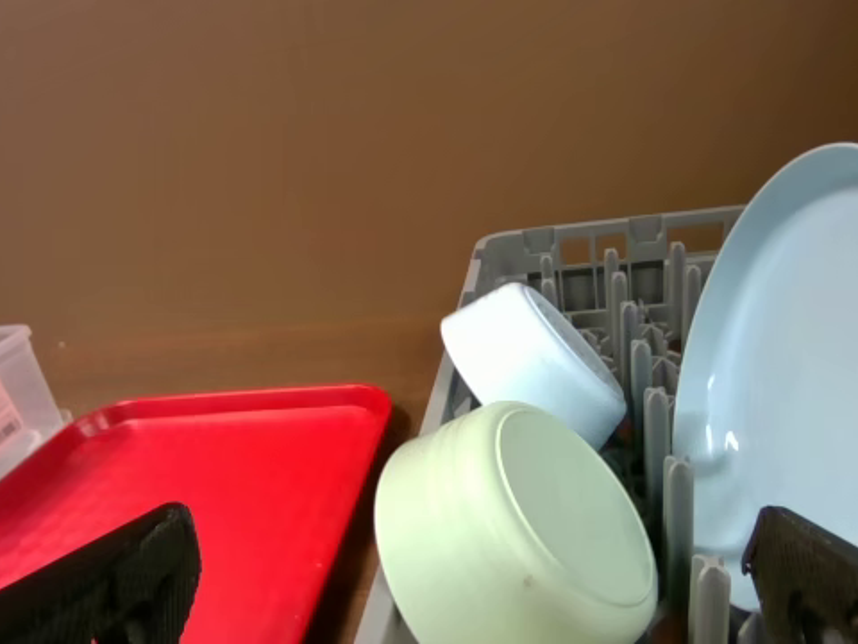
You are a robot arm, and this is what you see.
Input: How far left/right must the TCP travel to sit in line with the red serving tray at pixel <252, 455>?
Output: Left: 17 cm.
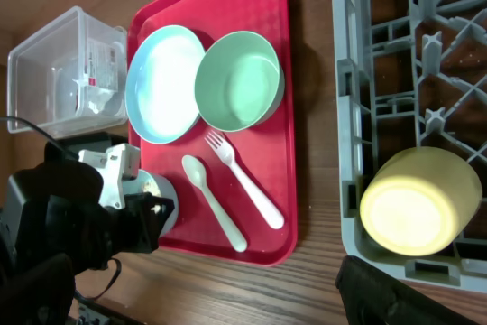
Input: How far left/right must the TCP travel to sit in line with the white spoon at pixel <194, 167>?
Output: Left: 2 cm.
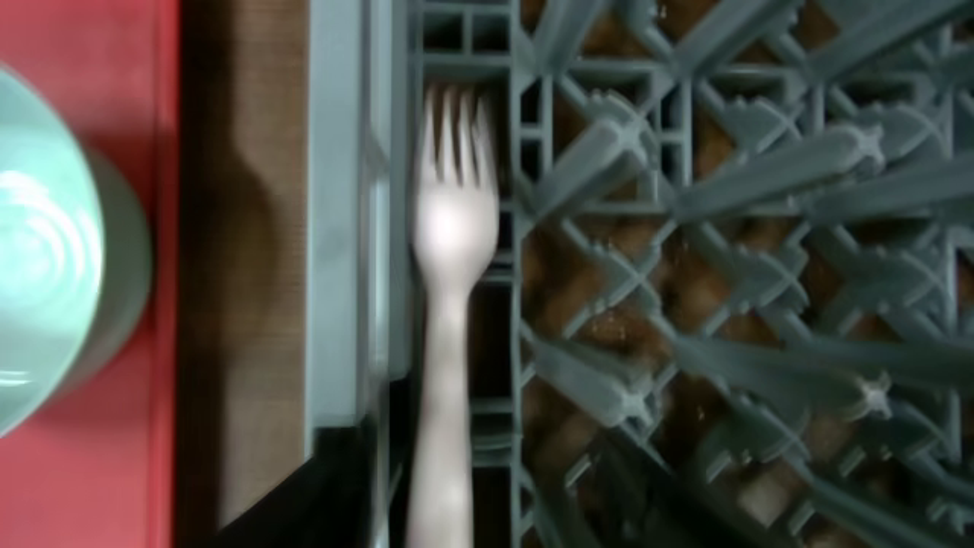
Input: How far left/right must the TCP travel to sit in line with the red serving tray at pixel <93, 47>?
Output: Left: 14 cm.
